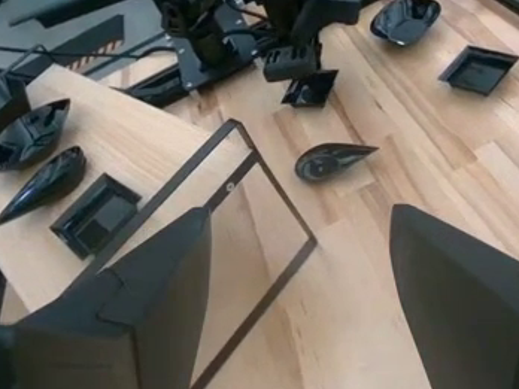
**Should the glossy black dish at (29, 140) be moved right or left so that it lands in the horizontal middle of the photo?**
right

**Would the gripper's fingertips be short of the glossy black dish at (29, 140) after a 60 cm push forward?**
no

